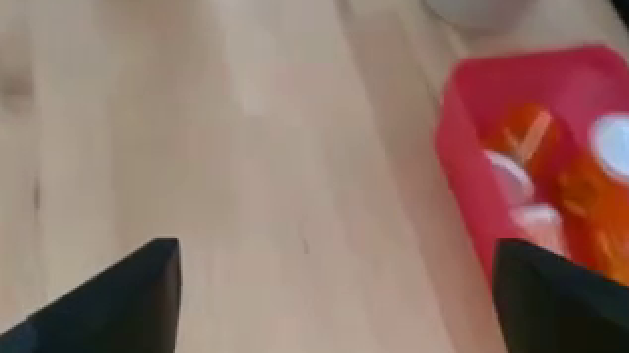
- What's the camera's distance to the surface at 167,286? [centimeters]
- 10.0 centimeters
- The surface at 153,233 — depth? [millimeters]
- 407 millimeters
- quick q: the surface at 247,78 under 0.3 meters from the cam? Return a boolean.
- false
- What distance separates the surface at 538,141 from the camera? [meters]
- 0.445 meters
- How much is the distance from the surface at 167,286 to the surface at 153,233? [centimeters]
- 31.8 centimeters
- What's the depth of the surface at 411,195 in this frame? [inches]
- 17.9 inches
